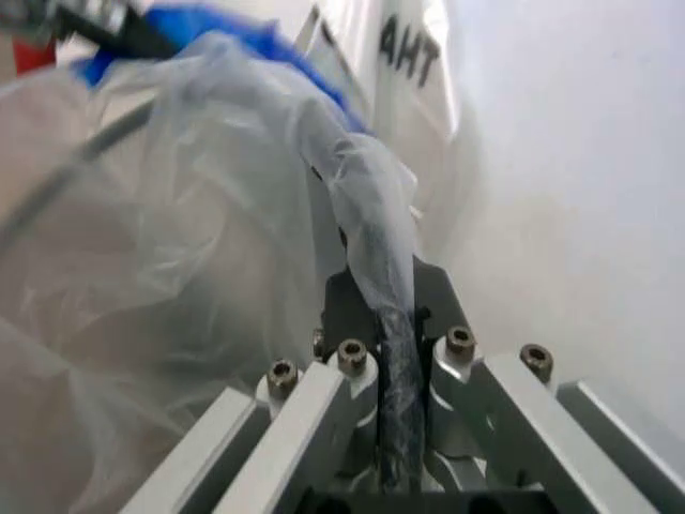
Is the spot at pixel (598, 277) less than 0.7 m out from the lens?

yes

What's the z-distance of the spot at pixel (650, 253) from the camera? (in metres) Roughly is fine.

0.29

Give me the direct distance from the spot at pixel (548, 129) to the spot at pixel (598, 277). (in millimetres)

114

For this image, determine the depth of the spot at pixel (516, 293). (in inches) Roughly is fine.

14

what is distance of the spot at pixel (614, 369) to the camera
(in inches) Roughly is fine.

13

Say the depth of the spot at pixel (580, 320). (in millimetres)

332

